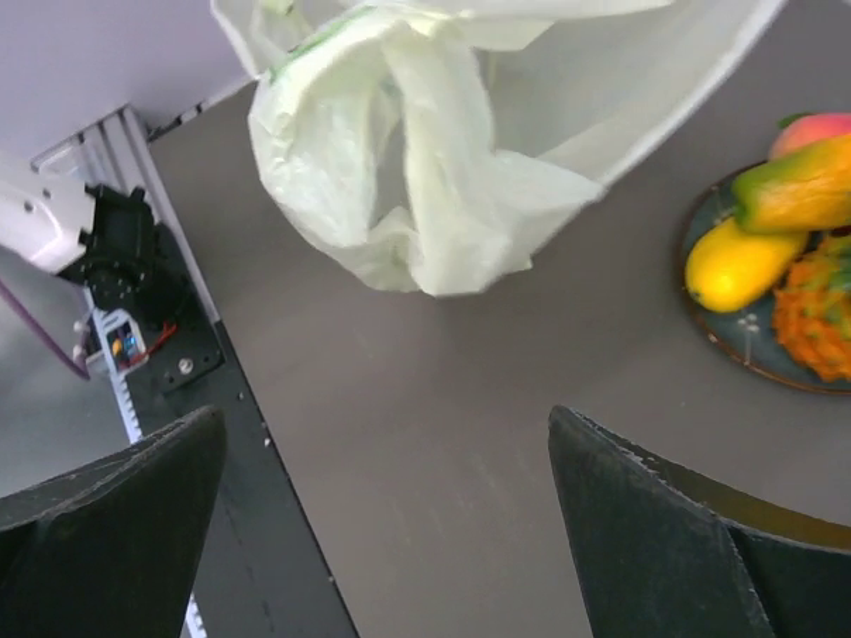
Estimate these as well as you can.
1. If a hook dragged the small round plate at (743, 334) horizontally until it reached the nearer side edge of the picture, would it move right or left?
right
2. Sweeping your eyes across from the left edge, would the orange pineapple be seen after or before the midpoint?
after
3. Bucketing x into two bins where bin 0 is the left half, which does the yellow mango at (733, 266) fall in, column 1 or column 0?
column 1
